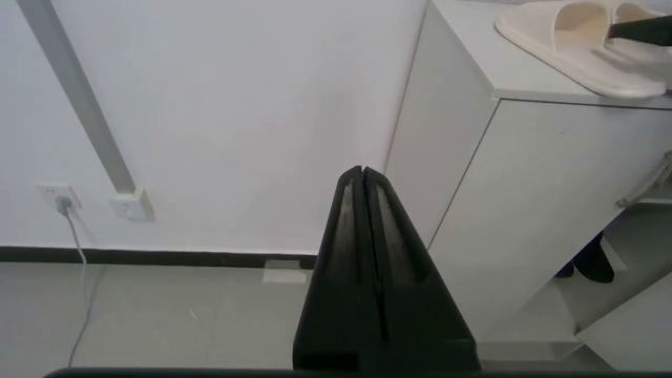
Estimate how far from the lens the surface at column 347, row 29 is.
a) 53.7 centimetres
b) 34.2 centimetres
a
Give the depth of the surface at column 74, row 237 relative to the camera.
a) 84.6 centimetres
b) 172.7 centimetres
a
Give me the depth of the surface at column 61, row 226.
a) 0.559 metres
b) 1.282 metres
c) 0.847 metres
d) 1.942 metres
c
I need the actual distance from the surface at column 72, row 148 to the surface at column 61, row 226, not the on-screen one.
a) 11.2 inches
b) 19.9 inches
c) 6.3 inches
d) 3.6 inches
a
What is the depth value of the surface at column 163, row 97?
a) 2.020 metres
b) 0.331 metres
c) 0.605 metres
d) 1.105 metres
c
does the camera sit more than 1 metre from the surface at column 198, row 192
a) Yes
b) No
b
